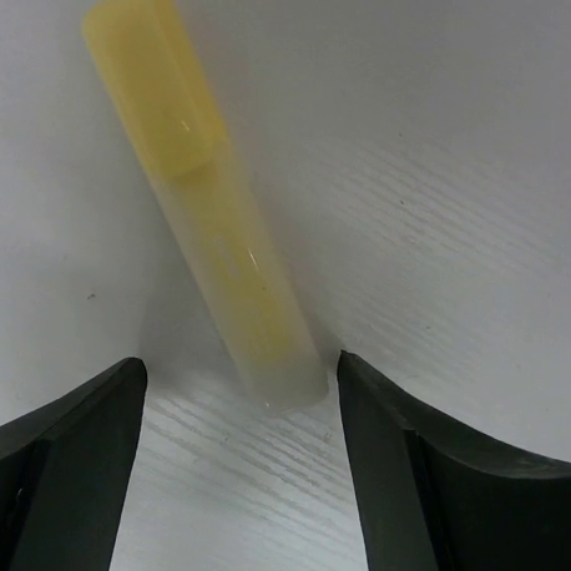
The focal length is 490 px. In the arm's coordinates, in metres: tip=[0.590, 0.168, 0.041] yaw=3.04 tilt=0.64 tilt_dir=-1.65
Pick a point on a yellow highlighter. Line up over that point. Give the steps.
Yellow highlighter: pixel (137, 40)
Spot straight below the gripper: (241, 364)
Error right in the picture ~ -0.022 m
Error up in the picture ~ 0.089 m
Picture right, in the arm's axes = (cos(yaw), sin(yaw)) = (cos(3.04), sin(3.04)) = (-0.995, 0.101)
Picture up, in the arm's axes = (-sin(yaw), cos(yaw)) = (-0.101, -0.995)
Move = error right * picture right + error up * picture up = -0.022 * (-0.995, 0.101) + 0.089 * (-0.101, -0.995) = (0.013, -0.091) m
Goal = tip + move = (0.590, 0.168) + (0.013, -0.091) = (0.603, 0.077) m
Distance to move = sqrt(0.013**2 + (-0.091)**2) = 0.092 m
Lined up before moving (within 0.02 m)? 0.092 >= 0.02, so no
